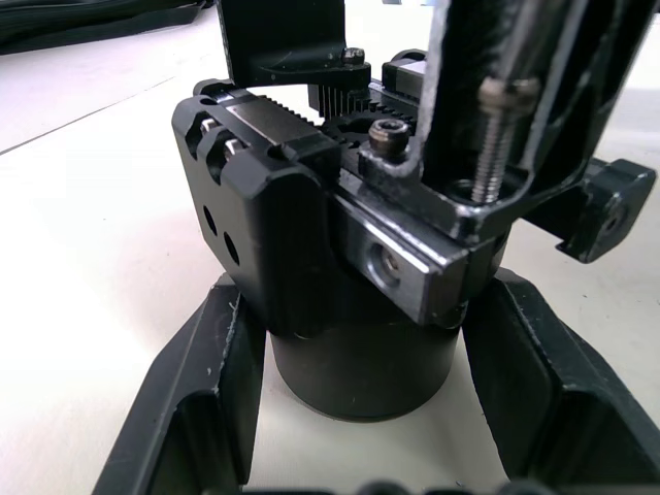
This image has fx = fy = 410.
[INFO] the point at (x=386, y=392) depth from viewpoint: 8 cm
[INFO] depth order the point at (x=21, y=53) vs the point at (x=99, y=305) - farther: the point at (x=21, y=53)
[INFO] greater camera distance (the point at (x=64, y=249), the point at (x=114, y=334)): the point at (x=64, y=249)
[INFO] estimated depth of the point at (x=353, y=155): 7 cm
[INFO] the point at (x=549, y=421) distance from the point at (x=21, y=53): 48 cm
